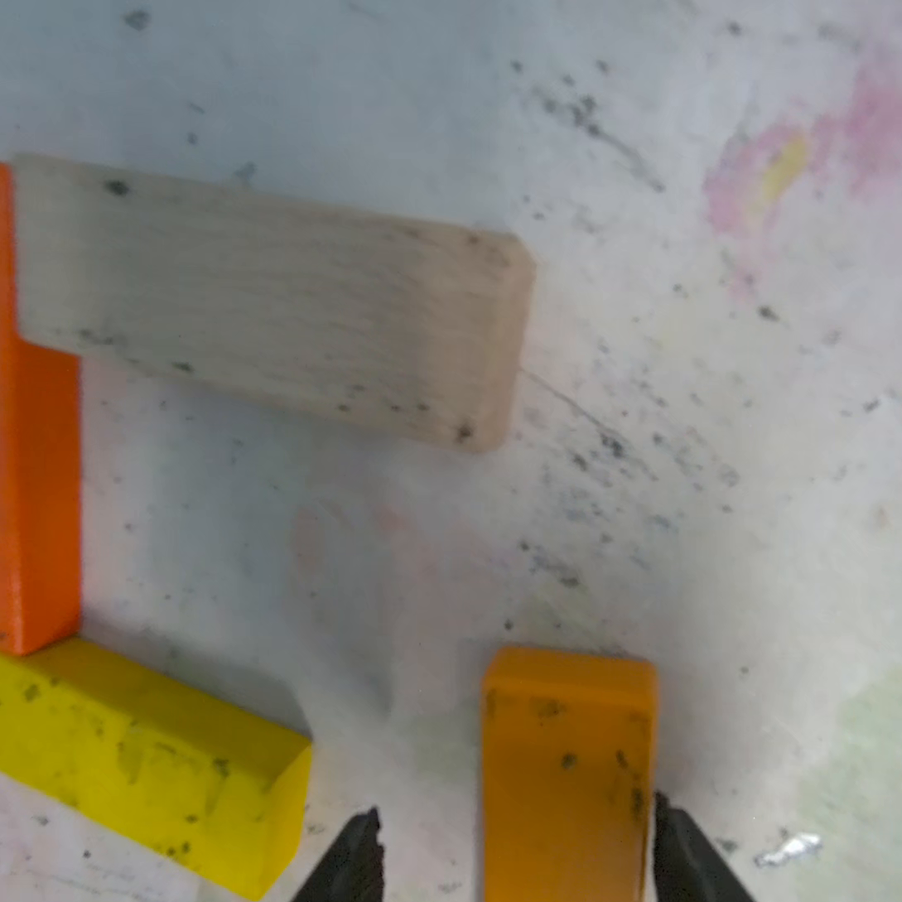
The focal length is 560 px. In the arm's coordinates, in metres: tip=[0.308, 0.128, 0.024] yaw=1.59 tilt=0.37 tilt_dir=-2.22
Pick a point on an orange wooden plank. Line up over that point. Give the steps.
Orange wooden plank: at (571, 709)
Where the gripper would land: (506, 832)
Error right in the picture ≈ 0.010 m
Error up in the picture ≈ 0.025 m
Picture right, in the arm's axes = (cos(yaw), sin(yaw)) = (cos(1.59), sin(1.59)) = (-0.019, 1.000)
Picture up, in the arm's axes = (-sin(yaw), cos(yaw)) = (-1.000, -0.019)
Move = error right * picture right + error up * picture up = 0.010 * (-0.019, 1.000) + 0.025 * (-1.000, -0.019) = (-0.025, 0.010) m
Target = tip + move = (0.308, 0.128) + (-0.025, 0.010) = (0.283, 0.138) m
Distance to move = sqrt((-0.025)^2 + 0.010^2) = 0.027 m
Lined up already (within 0.02 m)? 0.027 >= 0.02, so no
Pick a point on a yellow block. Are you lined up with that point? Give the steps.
Yellow block: at (168, 764)
Where the gripper would land: (506, 832)
Error right in the picture ≈ -0.069 m
Error up in the picture ≈ 0.000 m
Picture right, in the arm's axes = (cos(yaw), sin(yaw)) = (cos(1.59), sin(1.59)) = (-0.019, 1.000)
Picture up, in the arm's axes = (-sin(yaw), cos(yaw)) = (-1.000, -0.019)
Move = error right * picture right + error up * picture up = -0.069 * (-0.019, 1.000) + 0.000 * (-1.000, -0.019) = (0.001, -0.069) m
Target = tip + move = (0.308, 0.128) + (0.001, -0.069) = (0.309, 0.059) m
Distance to move = sqrt(0.001^2 + (-0.069)^2) = 0.069 m
Lined up (within 0.02 m)? 0.069 >= 0.02, so no
